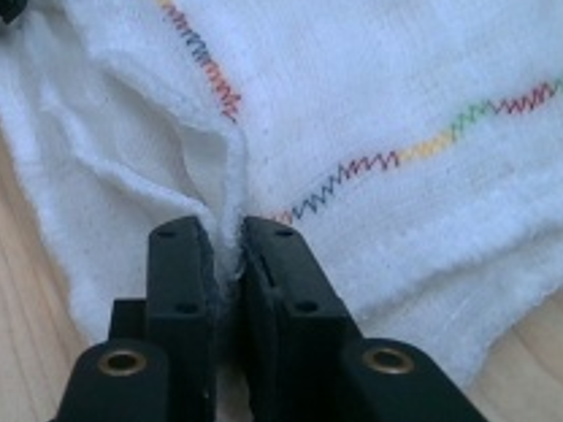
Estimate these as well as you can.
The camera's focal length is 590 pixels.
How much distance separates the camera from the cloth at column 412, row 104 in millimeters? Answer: 122 millimeters.
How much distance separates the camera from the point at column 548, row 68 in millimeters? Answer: 135 millimeters.
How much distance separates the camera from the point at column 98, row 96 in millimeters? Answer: 117 millimeters.
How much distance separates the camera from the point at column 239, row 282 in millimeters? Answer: 94 millimeters.
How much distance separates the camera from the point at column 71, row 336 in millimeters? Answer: 122 millimeters.
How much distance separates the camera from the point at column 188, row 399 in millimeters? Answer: 71 millimeters.
